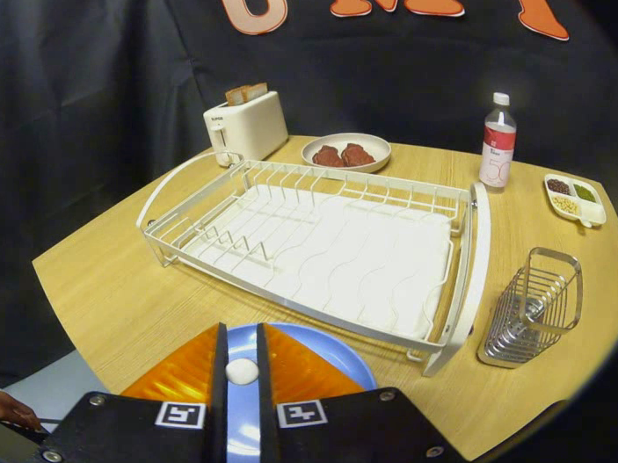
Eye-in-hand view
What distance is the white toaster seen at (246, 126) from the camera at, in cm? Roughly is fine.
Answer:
54 centimetres
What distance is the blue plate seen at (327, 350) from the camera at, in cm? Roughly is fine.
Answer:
24 centimetres
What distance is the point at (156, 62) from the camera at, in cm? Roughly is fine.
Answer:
74 centimetres
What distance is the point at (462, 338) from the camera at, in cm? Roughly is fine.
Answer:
16 centimetres
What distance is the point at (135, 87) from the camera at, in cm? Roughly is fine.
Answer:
75 centimetres
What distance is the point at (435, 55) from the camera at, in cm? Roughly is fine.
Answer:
49 centimetres
